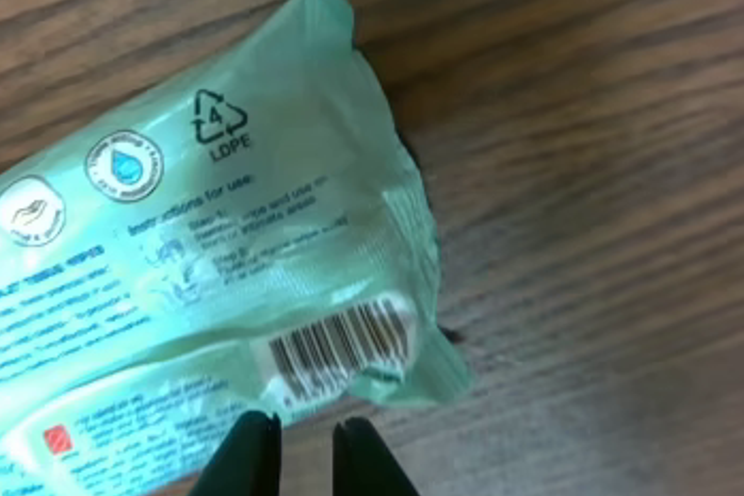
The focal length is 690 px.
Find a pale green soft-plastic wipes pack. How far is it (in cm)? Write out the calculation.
Position in the image: (178, 282)
Edge pixels: (50, 149), (185, 474)
Span in pixels = sqrt((185 - 50)**2 + (474 - 149)**2) = 352 px
Actual span ~ 6.6 cm
Distance = focal length * actual span / span in pixels = 690 * 6.6 / 352 = 12.9 cm
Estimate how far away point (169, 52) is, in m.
0.129
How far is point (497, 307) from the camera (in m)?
0.138
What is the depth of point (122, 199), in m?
0.114
